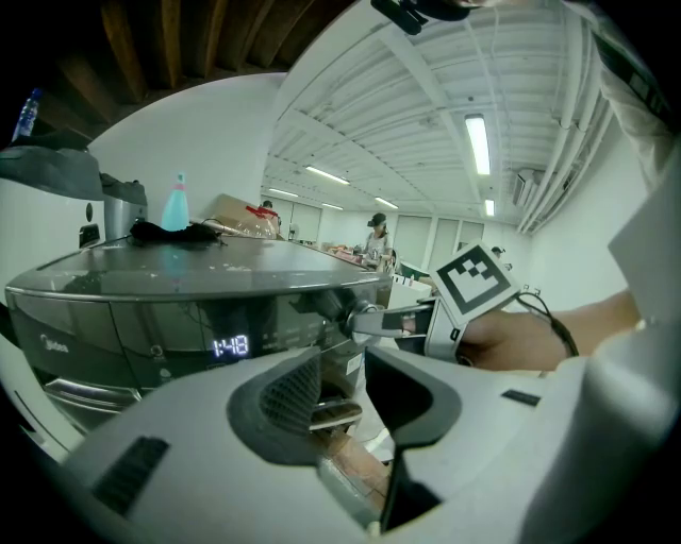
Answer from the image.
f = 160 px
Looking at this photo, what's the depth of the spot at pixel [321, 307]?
Looks like 18.8 centimeters.
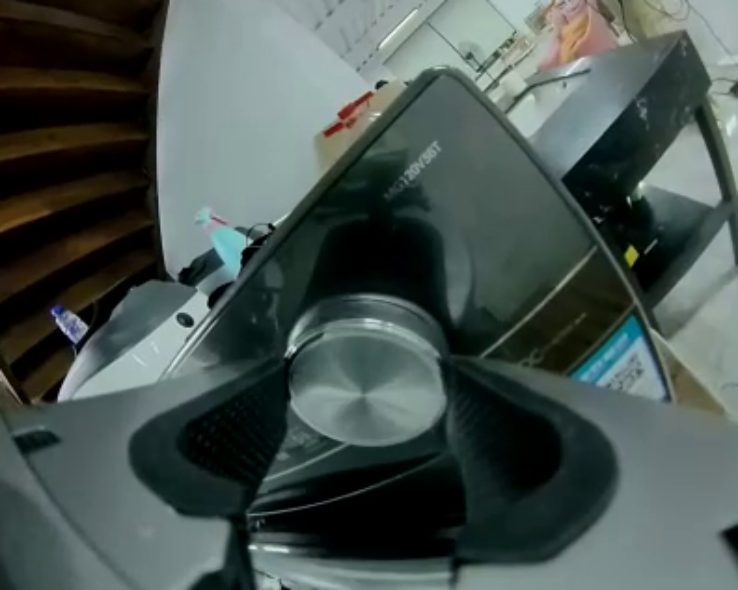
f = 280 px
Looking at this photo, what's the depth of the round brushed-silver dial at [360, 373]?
Looks like 10.2 centimeters.
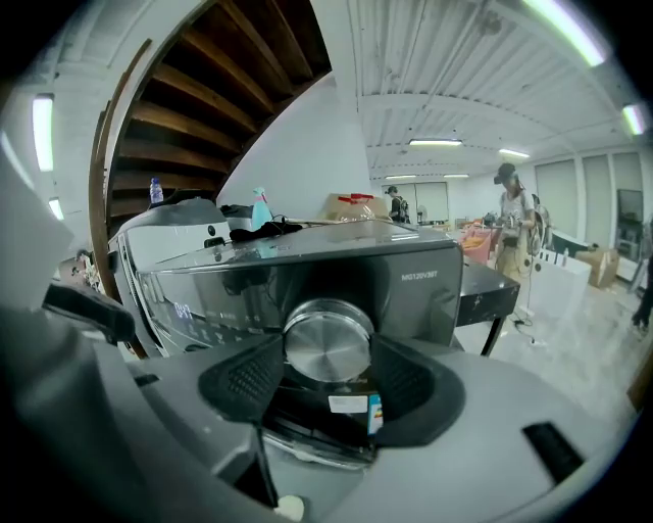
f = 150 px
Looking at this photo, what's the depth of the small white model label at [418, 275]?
Looks like 9.5 centimeters.
